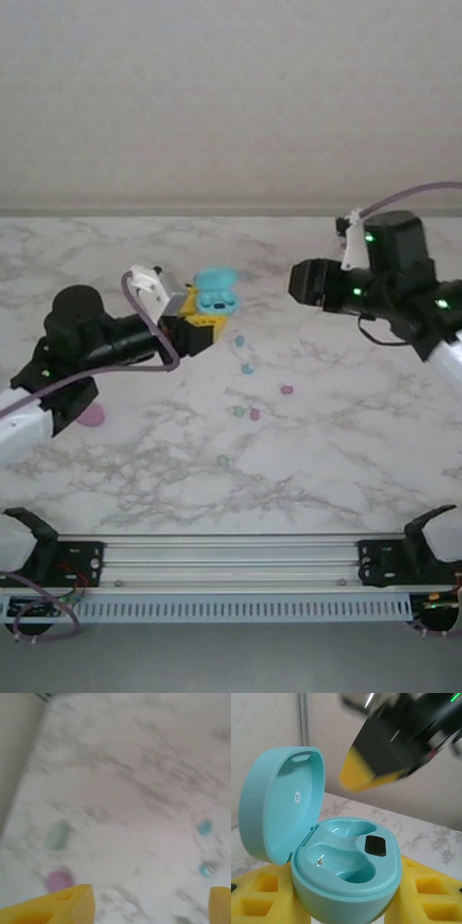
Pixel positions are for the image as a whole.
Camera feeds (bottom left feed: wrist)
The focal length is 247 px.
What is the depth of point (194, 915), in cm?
35.9
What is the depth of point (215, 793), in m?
0.400
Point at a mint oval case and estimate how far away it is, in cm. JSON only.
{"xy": [58, 836], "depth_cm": 52.3}
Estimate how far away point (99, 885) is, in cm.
46.1
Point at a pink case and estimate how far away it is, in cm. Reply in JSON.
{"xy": [60, 880], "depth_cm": 48.0}
